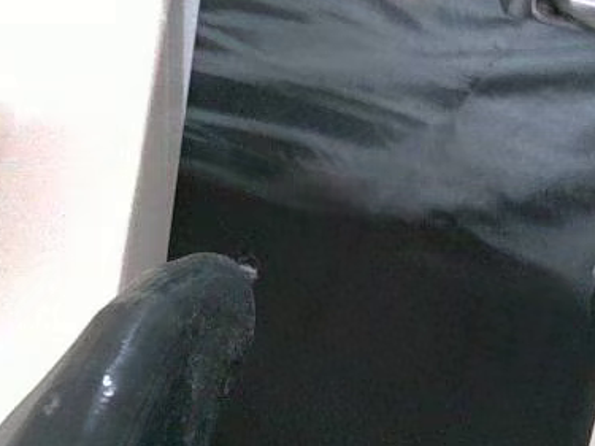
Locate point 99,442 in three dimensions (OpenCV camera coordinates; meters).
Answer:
(-0.018, 0.020, 0.058)

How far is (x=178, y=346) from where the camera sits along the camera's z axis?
0.234 feet

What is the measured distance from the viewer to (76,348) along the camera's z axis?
70mm

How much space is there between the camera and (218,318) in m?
0.084

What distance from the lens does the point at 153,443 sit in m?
0.064

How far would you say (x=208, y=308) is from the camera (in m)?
0.081

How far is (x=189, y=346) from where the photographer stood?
0.074 meters

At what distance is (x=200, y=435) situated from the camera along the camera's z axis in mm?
77

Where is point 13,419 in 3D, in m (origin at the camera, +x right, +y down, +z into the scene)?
(-0.027, 0.019, 0.063)

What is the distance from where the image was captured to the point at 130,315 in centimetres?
7.2

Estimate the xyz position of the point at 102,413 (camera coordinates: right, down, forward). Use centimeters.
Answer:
(-1.8, 1.7, 6.0)

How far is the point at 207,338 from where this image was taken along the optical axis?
0.260 ft
